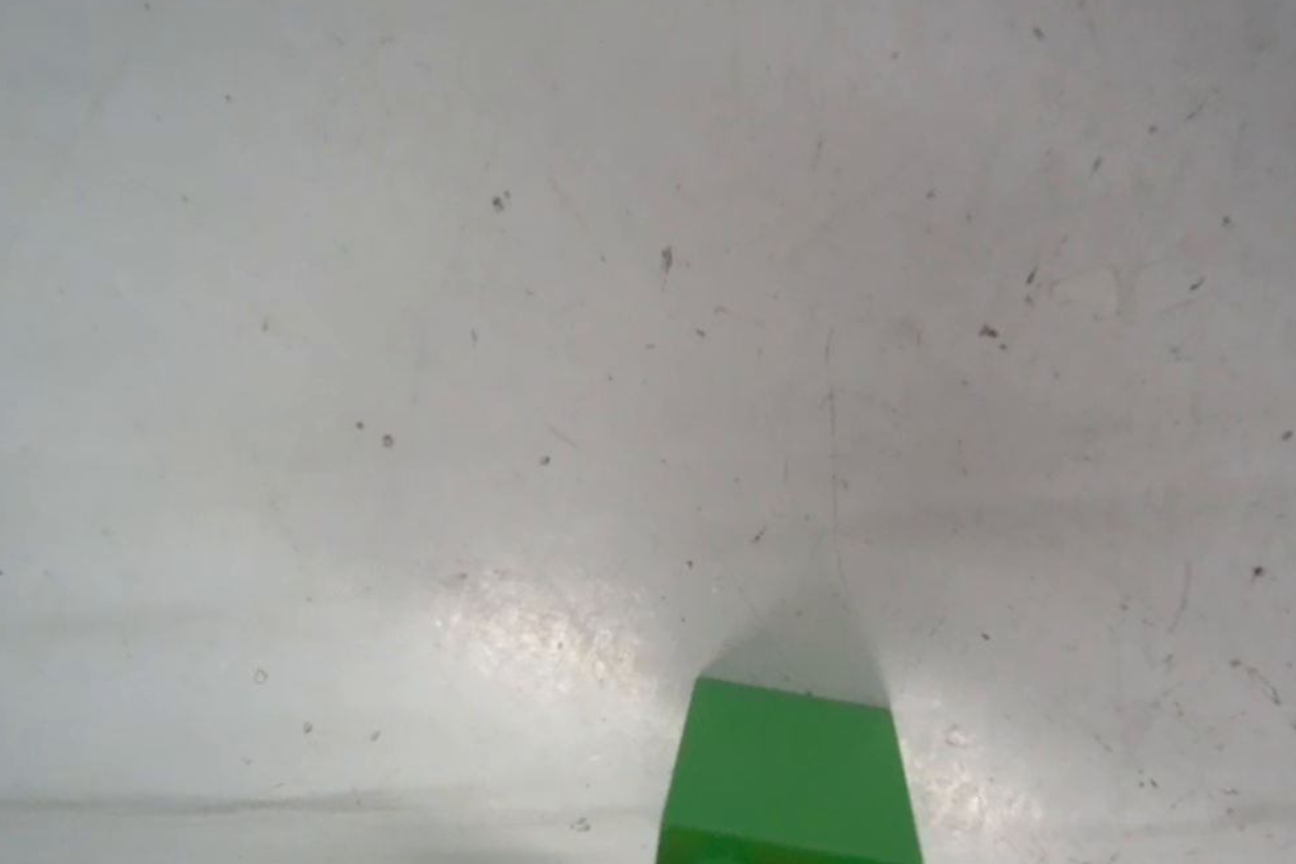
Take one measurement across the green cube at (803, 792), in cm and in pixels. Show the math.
Physical size ≈ 3.3 cm
Endpoints: (669, 789), (909, 796)
Apparent size = √((909 − 669)² + (796 − 789)²) = 240 px
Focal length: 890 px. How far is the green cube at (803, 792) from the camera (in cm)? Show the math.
Depth = focal length × physical size ÷ apparent size = 890 × 3.3 ÷ 240 = 12.2 cm
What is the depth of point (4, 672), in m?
0.14
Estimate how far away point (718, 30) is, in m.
0.12
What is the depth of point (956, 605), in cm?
13.5
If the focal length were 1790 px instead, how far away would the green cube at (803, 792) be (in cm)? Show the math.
Depth = focal length × physical size ÷ apparent size = 1790 × 3.3 ÷ 240 = 24.6 cm
